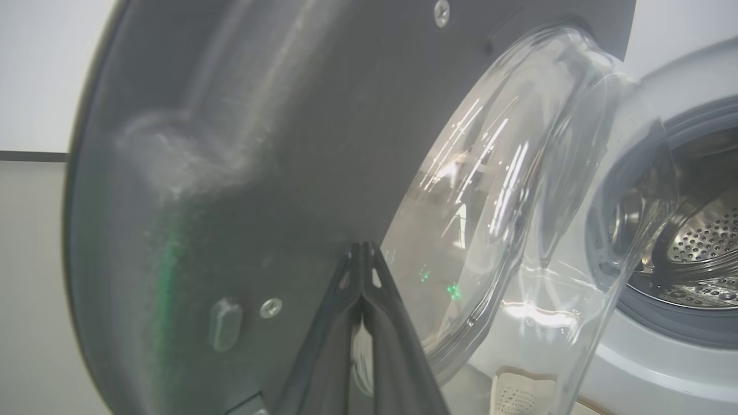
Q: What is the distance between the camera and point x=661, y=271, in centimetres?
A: About 39.2 centimetres
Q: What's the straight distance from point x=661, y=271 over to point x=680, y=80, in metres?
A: About 0.270 metres
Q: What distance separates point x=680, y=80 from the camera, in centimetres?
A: About 28.8 centimetres
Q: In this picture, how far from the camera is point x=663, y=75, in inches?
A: About 11.6 inches
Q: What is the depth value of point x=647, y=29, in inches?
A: About 11.6 inches
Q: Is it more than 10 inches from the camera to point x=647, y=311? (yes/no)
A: Yes
